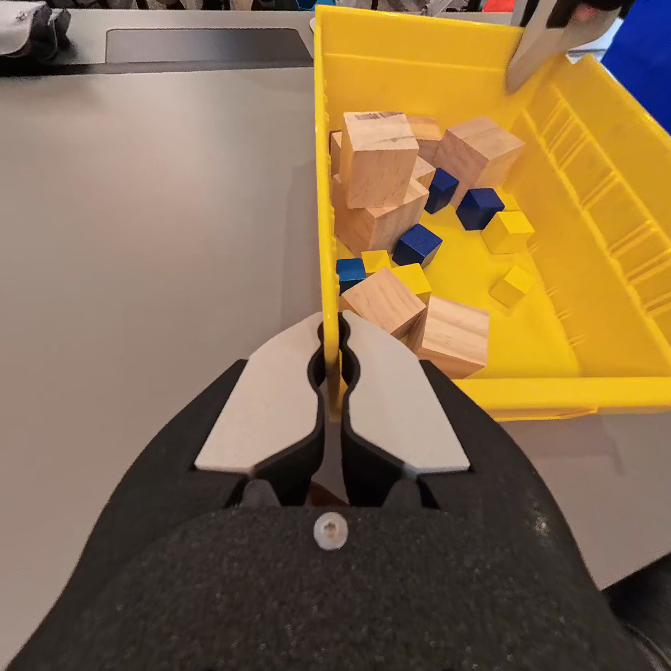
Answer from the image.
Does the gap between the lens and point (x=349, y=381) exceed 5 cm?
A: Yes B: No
A
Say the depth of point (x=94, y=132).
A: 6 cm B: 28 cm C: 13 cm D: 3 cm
B
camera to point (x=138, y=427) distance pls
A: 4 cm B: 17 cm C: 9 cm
B
